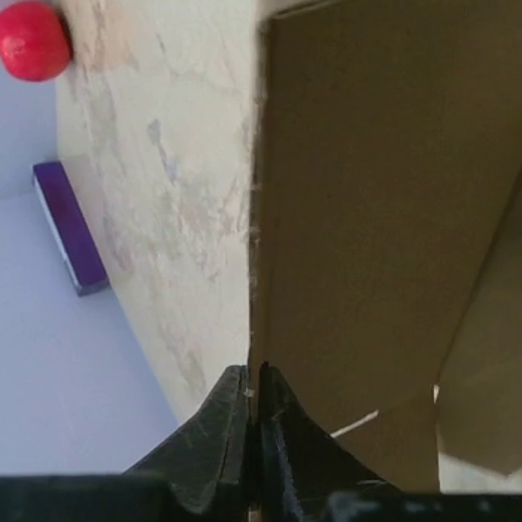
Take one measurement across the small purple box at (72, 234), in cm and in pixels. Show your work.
Real span ~ 19.5 cm
Endpoints: (43, 162), (95, 291)
Span in pixels = sqrt((95 - 43)**2 + (291 - 162)**2) = 139 px
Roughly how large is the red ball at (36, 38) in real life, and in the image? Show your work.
Real span ~ 7.0 cm
Endpoints: (0, 57), (62, 26)
Span in pixels = sqrt((62 - 0)**2 + (57 - 26)**2) = 69 px
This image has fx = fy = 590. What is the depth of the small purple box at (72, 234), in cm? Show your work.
Distance from the camera = focal length * real span / span in pixels = 590 * 19.5 / 139 = 82.8 cm
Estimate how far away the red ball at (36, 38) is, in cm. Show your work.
Distance from the camera = focal length * real span / span in pixels = 590 * 7.0 / 69 = 59.9 cm
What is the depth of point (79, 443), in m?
0.746
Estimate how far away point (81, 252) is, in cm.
80.1
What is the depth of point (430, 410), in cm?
25.3
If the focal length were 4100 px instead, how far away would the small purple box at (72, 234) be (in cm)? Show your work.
Distance from the camera = focal length * real span / span in pixels = 4100 * 19.5 / 139 = 575.2 cm
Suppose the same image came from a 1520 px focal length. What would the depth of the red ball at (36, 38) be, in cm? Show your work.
Distance from the camera = focal length * real span / span in pixels = 1520 * 7.0 / 69 = 154.2 cm
